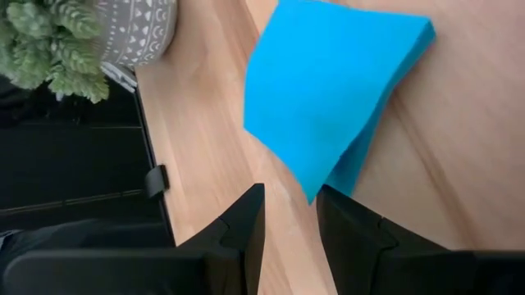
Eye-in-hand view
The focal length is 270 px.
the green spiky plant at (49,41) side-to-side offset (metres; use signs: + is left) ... 0.151
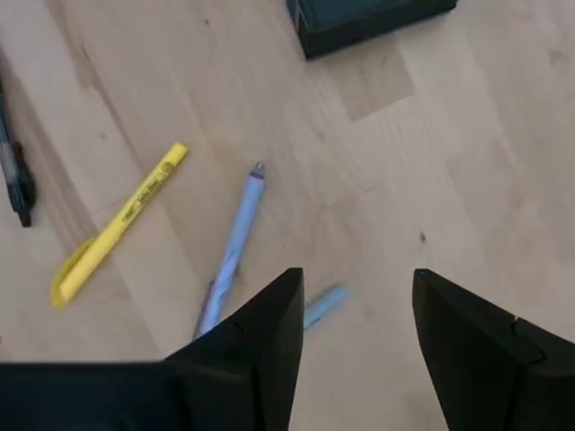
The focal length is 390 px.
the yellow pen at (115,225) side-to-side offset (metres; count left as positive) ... 0.144
